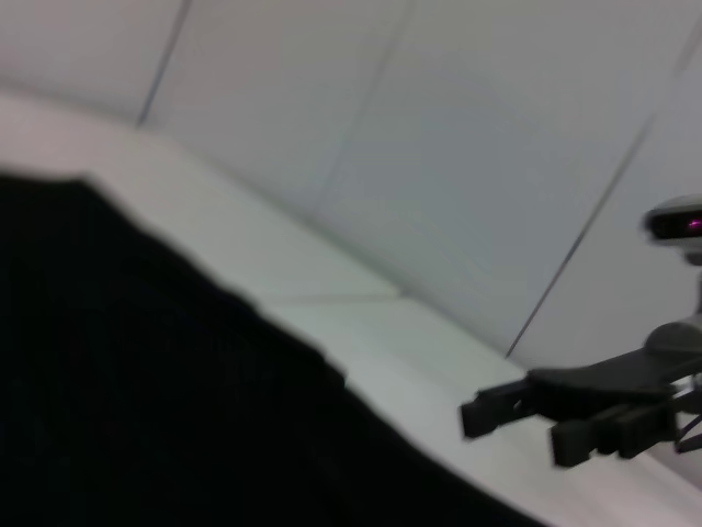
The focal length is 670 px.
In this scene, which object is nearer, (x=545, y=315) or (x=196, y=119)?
(x=545, y=315)

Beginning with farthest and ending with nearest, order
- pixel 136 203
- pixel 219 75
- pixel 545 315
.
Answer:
pixel 219 75 > pixel 545 315 > pixel 136 203

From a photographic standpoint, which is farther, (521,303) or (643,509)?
(521,303)

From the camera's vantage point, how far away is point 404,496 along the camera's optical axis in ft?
1.377

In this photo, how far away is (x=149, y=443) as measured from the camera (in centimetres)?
36.0

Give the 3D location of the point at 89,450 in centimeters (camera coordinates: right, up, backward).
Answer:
(-12.6, -9.1, -33.5)

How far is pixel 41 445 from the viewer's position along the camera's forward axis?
1.062 feet

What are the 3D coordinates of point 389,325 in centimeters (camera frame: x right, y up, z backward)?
(5.4, -6.8, -78.1)

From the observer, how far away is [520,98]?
3.016 ft

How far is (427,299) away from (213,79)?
0.537 meters

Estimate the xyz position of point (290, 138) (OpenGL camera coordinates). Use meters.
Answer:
(-0.088, 0.210, -1.094)

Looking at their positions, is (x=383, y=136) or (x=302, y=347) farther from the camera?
(x=383, y=136)

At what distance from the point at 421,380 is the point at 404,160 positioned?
0.432 metres

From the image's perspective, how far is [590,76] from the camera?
0.875 metres

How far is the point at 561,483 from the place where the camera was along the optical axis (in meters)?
0.606

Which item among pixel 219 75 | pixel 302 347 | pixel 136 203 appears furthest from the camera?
pixel 219 75

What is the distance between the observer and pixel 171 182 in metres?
0.870

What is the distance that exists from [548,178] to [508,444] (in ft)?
1.360

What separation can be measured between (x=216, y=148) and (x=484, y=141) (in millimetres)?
473

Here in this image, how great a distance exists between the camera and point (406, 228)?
3.288 feet

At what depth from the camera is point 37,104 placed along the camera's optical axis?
35.65 inches

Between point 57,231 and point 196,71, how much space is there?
69.4 centimetres

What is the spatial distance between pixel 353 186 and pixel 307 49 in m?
0.234
